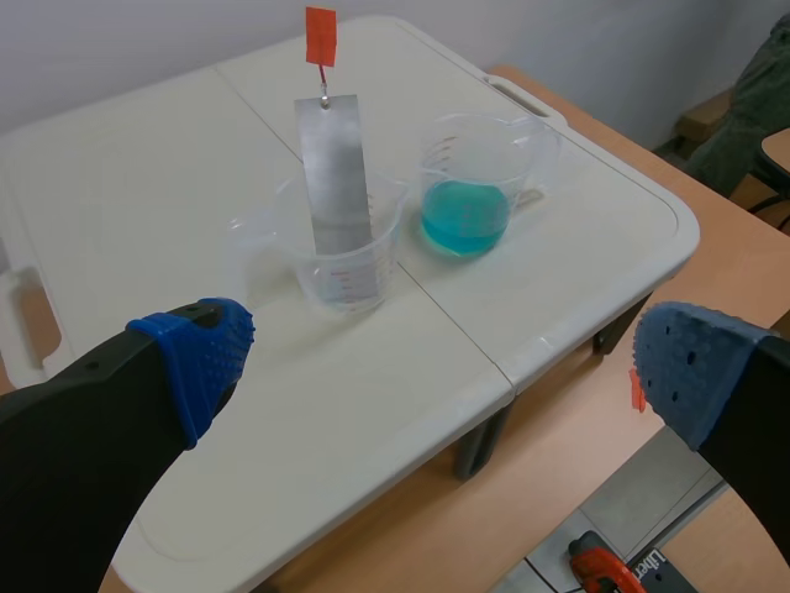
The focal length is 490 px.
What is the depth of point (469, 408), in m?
0.341
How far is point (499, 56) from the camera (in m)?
1.020
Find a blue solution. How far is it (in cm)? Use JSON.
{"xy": [464, 215], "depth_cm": 39.5}
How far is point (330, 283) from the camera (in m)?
0.358
